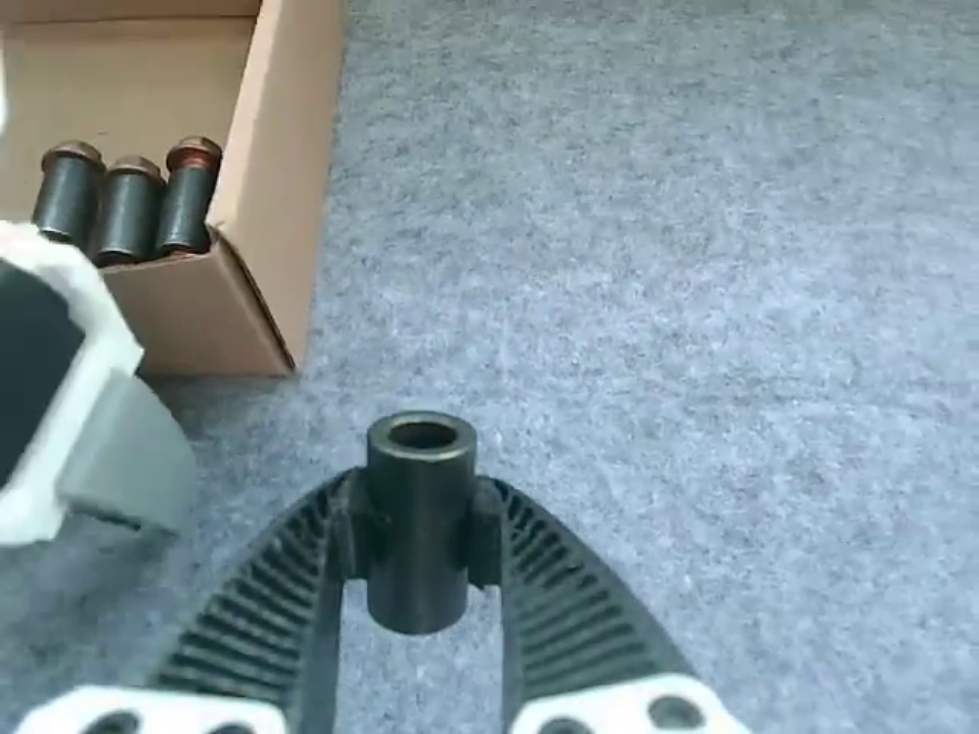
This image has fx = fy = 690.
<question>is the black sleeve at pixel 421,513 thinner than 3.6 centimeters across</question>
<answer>Yes</answer>
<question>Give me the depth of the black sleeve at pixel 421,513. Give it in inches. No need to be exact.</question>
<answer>5 inches</answer>
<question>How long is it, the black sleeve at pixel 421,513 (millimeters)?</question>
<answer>40 millimeters</answer>
